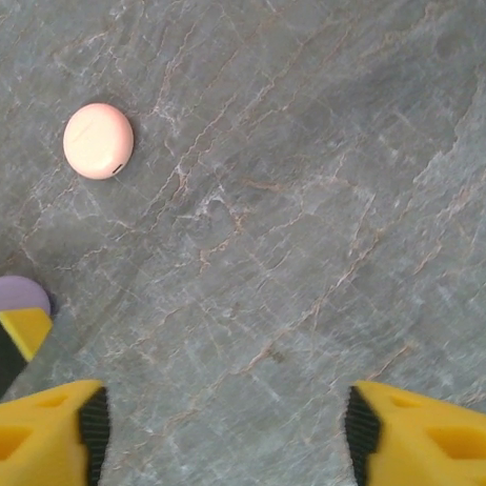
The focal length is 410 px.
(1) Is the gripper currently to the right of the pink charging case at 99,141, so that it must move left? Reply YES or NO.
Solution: YES
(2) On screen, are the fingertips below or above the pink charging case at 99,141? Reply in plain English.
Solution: The fingertips appear below the pink charging case at 99,141 in the image.
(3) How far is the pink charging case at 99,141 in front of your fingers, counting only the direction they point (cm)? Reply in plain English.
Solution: Looking down the gripper's axis, the fingertips are behind the pink charging case at 99,141 by 19.7 cm.
